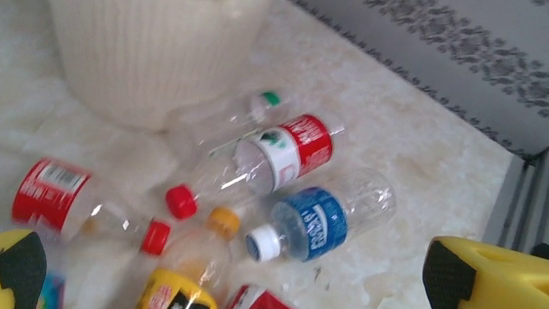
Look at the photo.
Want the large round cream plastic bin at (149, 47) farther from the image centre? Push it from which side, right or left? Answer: right
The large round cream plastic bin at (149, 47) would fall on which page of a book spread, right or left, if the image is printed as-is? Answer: left
